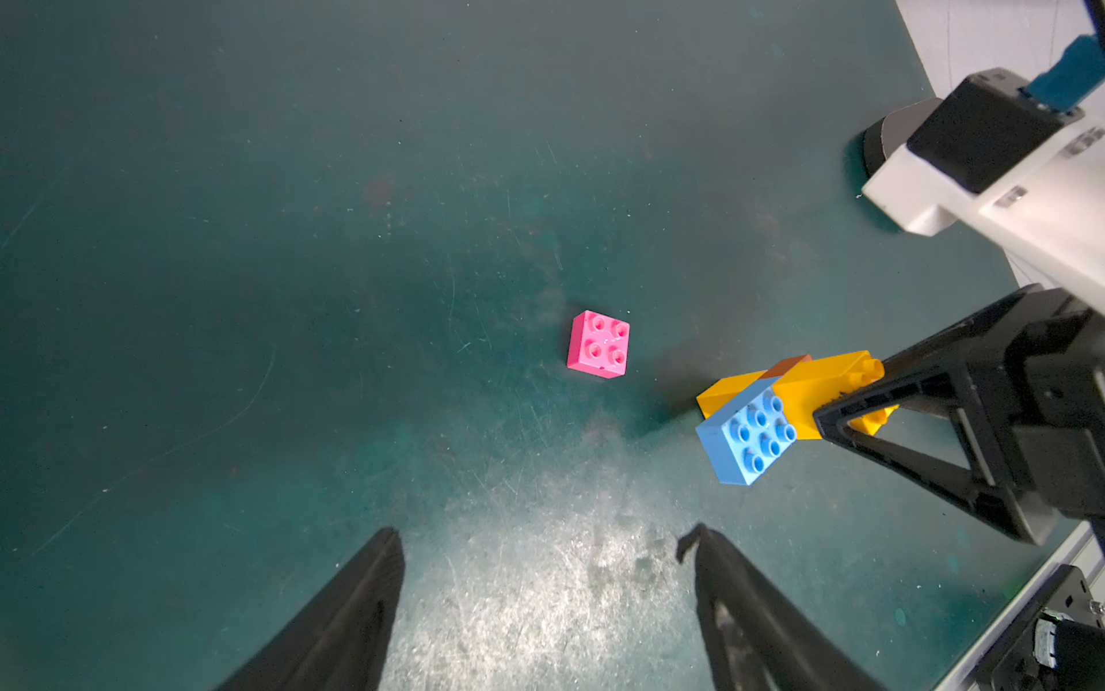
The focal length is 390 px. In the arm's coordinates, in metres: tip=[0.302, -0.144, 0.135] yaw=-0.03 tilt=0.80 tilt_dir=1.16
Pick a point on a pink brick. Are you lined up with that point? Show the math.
Pink brick: at (597, 343)
Where the gripper would land, going straight down: (465, 499)
Offset right in the picture ≈ 0.071 m
Offset up in the picture ≈ 0.080 m
Picture right, in the arm's axes = (cos(yaw), sin(yaw)) = (cos(-0.03), sin(-0.03)) = (1.000, -0.030)
Picture up, in the arm's axes = (-sin(yaw), cos(yaw)) = (0.030, 1.000)
Move = offset right × picture right + offset up × picture up = 0.071 × (1.000, -0.030) + 0.080 × (0.030, 1.000) = (0.073, 0.078) m
Target = tip + move = (0.302, -0.144) + (0.073, 0.078) = (0.375, -0.066) m
Distance to move = √(0.073² + 0.078²) = 0.107 m
Lined up (within 0.02 m)? 0.107 ≥ 0.02, so no
